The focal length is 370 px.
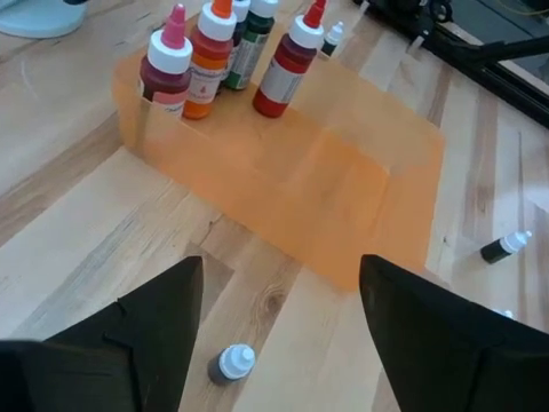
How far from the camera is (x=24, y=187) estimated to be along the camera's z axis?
0.791 ft

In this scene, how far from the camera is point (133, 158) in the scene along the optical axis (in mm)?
289

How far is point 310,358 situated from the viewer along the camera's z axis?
0.259 m

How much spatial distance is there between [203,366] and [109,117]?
212mm

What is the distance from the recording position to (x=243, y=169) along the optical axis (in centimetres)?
25.0

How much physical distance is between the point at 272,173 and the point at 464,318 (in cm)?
28.1

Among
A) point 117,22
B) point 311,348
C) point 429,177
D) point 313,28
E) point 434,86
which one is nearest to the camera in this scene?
point 311,348

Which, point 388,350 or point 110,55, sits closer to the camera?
point 388,350

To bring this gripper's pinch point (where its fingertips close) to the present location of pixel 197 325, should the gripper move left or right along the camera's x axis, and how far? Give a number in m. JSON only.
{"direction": "left", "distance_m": 0.024}

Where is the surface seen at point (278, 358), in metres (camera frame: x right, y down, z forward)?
(0.002, 0.103, 0.250)

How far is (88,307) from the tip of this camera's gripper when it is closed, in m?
0.164

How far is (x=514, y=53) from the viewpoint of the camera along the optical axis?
599mm

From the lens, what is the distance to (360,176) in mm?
390

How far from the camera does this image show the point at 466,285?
365 mm

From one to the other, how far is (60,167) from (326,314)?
22.6cm

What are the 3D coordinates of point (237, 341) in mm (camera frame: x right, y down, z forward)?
(-25, 90, 244)

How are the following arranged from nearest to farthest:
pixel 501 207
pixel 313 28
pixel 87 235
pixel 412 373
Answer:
pixel 412 373, pixel 87 235, pixel 313 28, pixel 501 207

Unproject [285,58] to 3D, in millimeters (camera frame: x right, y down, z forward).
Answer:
(9, -130, 329)

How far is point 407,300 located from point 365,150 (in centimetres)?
34.8

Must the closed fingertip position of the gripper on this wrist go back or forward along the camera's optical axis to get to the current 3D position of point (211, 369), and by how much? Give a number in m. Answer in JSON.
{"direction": "forward", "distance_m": 0.113}

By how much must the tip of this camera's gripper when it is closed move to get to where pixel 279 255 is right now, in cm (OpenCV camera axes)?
(0.1, 1.9, 18.6)

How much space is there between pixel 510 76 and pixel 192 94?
0.620 metres

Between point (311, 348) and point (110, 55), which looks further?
point (110, 55)

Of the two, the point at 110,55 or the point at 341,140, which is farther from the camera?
the point at 341,140

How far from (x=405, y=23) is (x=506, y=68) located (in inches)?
8.63

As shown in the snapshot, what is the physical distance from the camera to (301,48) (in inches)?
12.53

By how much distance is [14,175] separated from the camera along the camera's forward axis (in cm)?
24.2
